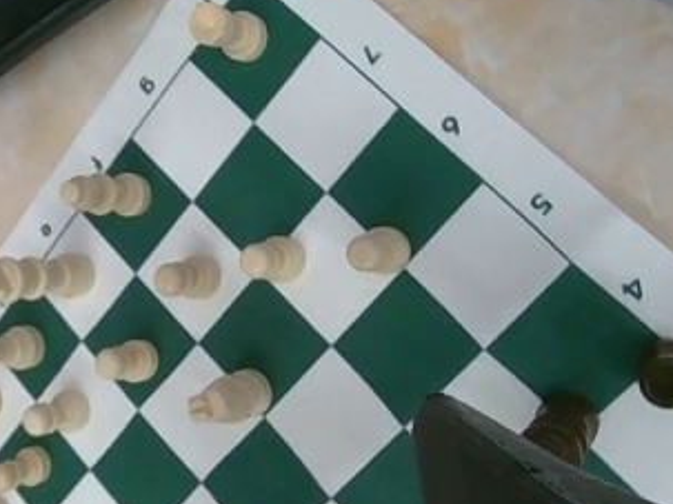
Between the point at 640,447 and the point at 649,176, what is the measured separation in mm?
79

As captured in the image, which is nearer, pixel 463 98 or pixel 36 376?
pixel 463 98

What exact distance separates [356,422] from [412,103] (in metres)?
0.108

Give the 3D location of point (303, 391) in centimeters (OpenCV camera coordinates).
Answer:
(-1.2, 4.9, 30.5)

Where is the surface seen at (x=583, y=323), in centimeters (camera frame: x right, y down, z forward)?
(7.3, 2.2, 27.4)

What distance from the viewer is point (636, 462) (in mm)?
270

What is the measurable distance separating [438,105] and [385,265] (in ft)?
0.177

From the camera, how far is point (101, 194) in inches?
11.71

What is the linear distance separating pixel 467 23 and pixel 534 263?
3.06 inches

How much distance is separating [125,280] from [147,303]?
0.013 metres

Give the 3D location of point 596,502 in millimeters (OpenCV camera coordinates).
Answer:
(29, 28, 101)

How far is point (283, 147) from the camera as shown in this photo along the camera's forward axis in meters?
0.306

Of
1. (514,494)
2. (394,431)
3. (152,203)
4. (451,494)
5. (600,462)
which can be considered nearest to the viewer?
(514,494)

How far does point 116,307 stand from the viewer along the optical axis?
33.1 centimetres

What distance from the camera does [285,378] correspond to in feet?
1.009

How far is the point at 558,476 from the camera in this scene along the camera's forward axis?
0.110 m

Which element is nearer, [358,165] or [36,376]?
[358,165]

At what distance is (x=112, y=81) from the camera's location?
33.1cm

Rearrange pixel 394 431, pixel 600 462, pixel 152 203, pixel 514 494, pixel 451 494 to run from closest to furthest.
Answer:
pixel 514 494
pixel 451 494
pixel 600 462
pixel 394 431
pixel 152 203

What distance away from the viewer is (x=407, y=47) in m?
0.291

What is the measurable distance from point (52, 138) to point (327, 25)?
12.2 centimetres

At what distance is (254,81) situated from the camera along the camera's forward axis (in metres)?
0.310

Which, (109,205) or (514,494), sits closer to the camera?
(514,494)
